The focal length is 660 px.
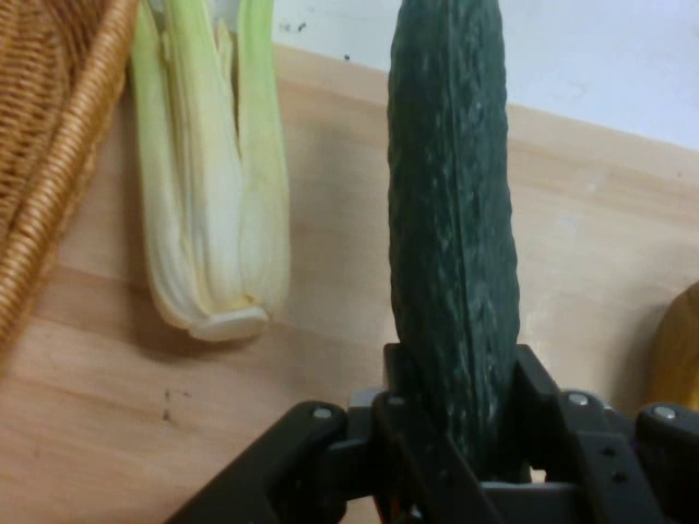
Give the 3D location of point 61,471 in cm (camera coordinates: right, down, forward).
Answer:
(-10.9, 8.0, 25.3)

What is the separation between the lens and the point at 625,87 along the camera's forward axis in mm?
340

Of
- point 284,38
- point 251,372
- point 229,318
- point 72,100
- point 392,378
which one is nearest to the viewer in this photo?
point 392,378

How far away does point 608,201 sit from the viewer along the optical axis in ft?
1.026

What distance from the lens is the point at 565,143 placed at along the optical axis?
0.322 meters

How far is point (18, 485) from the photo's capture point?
9.83 inches

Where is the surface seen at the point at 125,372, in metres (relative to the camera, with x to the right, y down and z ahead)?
(-0.091, 0.045, 0.268)

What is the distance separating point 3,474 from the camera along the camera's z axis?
0.251 m

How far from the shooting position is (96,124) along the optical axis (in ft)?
0.768

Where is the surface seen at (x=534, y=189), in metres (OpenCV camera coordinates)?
(0.087, -0.034, 0.312)

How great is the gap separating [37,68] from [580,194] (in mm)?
258

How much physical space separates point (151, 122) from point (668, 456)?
0.743 ft

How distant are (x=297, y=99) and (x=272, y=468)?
0.771 feet

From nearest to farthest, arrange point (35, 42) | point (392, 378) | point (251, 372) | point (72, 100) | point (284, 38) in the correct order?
1. point (392, 378)
2. point (72, 100)
3. point (251, 372)
4. point (35, 42)
5. point (284, 38)

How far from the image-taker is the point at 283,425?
12.8 cm

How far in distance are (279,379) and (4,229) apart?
0.127 metres

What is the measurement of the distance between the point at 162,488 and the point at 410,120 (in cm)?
17.4

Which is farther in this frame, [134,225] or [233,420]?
[134,225]

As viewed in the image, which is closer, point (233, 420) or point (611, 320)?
point (233, 420)

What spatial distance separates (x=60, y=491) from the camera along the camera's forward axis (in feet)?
0.821

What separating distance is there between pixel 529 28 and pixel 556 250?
127 millimetres

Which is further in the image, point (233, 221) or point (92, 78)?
point (233, 221)

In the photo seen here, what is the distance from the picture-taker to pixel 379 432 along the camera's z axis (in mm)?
130
